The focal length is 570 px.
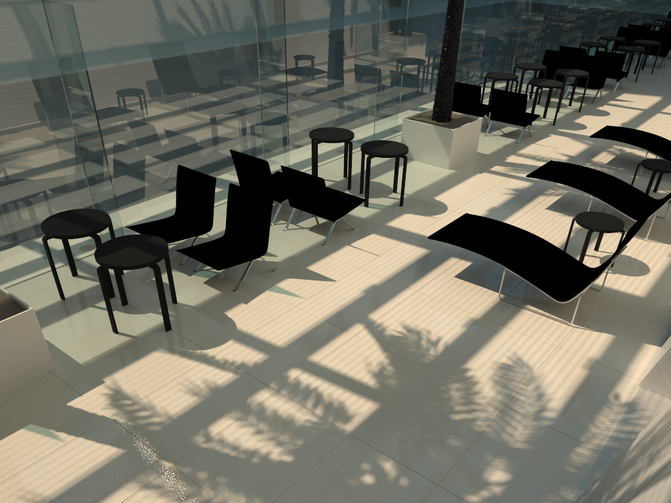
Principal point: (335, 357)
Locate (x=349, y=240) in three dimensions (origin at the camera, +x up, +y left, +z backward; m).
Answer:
(1.54, -0.18, -7.46)

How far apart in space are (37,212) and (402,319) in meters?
4.16

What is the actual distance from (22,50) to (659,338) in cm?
691

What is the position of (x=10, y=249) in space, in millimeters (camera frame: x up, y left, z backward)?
(1179, 3532, -6202)

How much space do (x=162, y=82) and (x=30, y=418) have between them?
14.3 feet

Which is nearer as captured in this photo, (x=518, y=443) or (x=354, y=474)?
(x=354, y=474)

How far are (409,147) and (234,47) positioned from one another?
365cm

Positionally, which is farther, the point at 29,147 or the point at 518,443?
the point at 29,147

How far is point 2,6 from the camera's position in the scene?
17.3 feet

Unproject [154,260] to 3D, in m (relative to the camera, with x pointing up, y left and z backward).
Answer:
(0.91, 1.68, -5.31)

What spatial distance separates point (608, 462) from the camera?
4444 mm

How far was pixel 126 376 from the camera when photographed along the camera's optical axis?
16.9 feet

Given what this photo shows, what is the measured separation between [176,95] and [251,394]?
428 centimetres

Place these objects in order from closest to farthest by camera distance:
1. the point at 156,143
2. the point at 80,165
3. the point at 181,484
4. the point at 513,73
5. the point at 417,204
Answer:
the point at 181,484 < the point at 80,165 < the point at 156,143 < the point at 417,204 < the point at 513,73

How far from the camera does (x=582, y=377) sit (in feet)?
17.3

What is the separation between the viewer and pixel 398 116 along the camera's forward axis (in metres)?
10.0

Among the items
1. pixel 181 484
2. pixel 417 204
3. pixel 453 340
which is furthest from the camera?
pixel 417 204

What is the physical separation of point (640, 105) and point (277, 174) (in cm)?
1005

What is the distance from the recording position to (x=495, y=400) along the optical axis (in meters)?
4.99

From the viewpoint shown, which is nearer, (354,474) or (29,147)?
(354,474)

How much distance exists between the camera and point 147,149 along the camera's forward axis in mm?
7021

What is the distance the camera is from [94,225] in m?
5.88

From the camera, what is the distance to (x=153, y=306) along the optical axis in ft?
20.0
